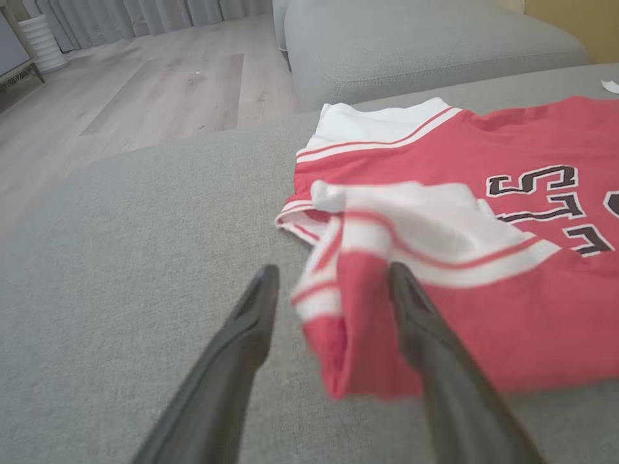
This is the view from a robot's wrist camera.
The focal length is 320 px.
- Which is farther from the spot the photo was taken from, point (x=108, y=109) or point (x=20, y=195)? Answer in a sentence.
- Point (x=108, y=109) is further.
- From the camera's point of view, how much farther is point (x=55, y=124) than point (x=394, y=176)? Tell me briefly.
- Just about 143 cm.
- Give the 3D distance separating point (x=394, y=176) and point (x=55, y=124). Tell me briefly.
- Roughly 205 cm.
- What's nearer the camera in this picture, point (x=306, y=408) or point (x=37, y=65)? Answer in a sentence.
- The nearer one is point (x=306, y=408).
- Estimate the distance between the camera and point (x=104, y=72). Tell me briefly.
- Maybe 234 cm.
